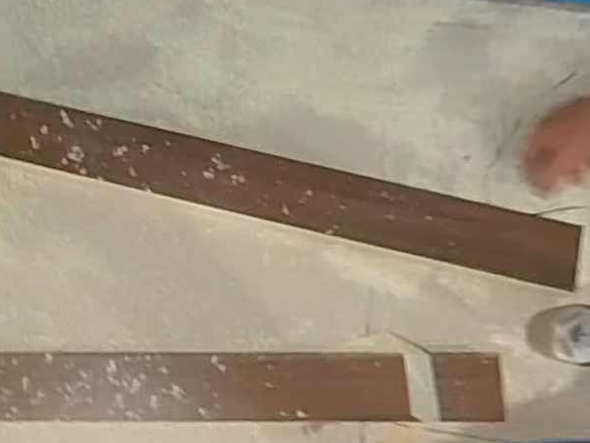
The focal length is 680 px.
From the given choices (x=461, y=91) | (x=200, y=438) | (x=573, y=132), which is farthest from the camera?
(x=461, y=91)

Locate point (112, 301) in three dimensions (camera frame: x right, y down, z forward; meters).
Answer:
(-0.337, 0.148, 1.231)

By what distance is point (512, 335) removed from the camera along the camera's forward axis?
4.150 feet

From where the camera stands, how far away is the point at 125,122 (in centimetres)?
131.2

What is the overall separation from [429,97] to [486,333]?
0.460 meters

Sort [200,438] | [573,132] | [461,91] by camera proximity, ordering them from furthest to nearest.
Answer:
1. [461,91]
2. [200,438]
3. [573,132]

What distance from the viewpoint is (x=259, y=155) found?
1.311 m

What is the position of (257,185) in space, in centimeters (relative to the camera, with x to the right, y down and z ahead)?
(-7.2, -6.6, 126.5)

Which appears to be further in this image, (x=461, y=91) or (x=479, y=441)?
(x=461, y=91)

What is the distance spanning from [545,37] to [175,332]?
93.7 cm

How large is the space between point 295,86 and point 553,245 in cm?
56.2

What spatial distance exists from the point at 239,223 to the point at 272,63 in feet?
1.092

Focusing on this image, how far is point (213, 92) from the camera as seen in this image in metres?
1.349

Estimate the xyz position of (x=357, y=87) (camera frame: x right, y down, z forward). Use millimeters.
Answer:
(117, -256, 1359)

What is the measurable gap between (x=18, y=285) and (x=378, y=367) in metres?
0.670

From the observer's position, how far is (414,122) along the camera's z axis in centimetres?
135.7

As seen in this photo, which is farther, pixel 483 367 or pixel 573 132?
pixel 483 367

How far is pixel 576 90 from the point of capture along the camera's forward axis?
1393 mm

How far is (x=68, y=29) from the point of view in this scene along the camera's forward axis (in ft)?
4.464

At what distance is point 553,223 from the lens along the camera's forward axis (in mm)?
1317

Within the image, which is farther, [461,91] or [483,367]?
[461,91]

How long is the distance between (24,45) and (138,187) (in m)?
0.403

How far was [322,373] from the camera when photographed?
118.2cm
